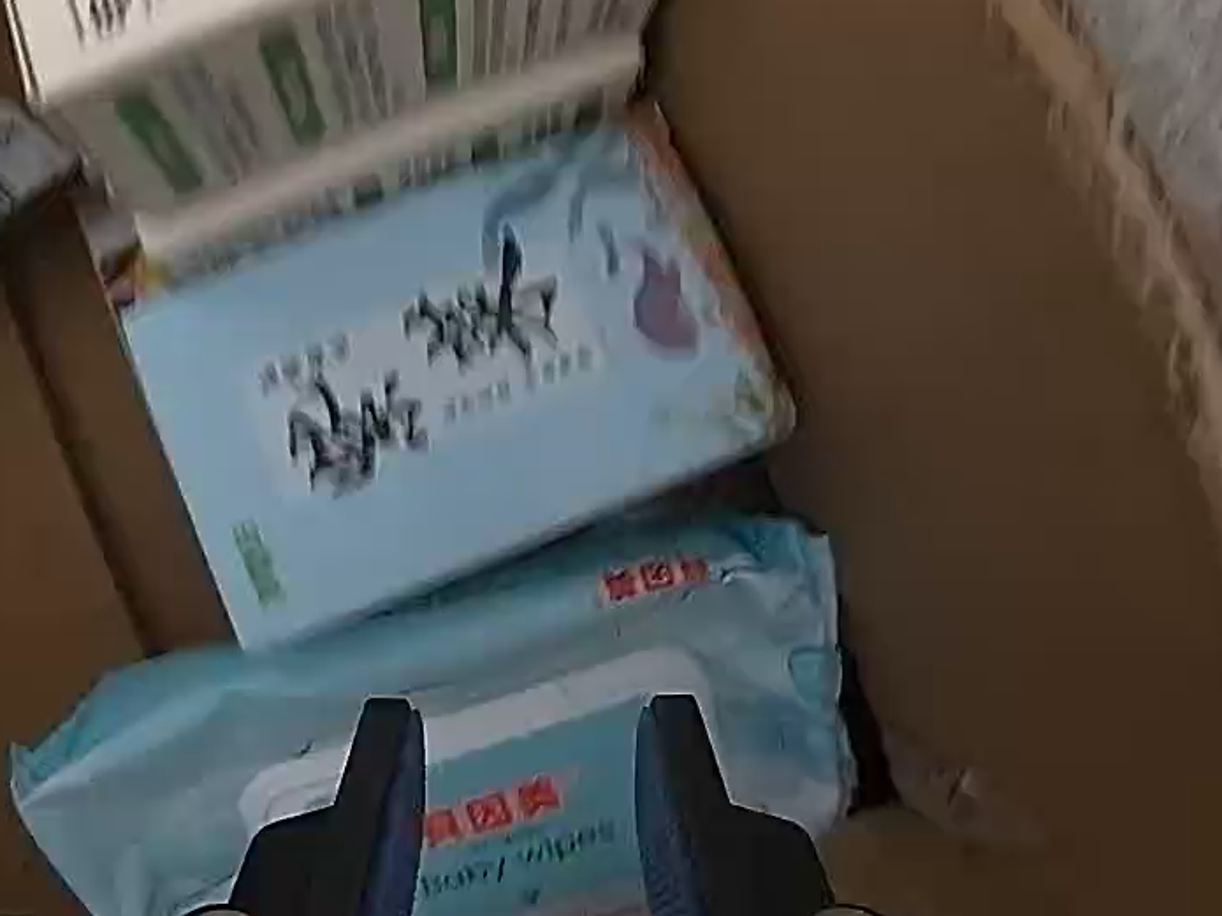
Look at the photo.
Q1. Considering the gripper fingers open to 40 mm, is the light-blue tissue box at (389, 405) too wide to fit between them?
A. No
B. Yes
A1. B

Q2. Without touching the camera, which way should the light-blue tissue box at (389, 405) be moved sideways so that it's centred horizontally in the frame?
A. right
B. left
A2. A

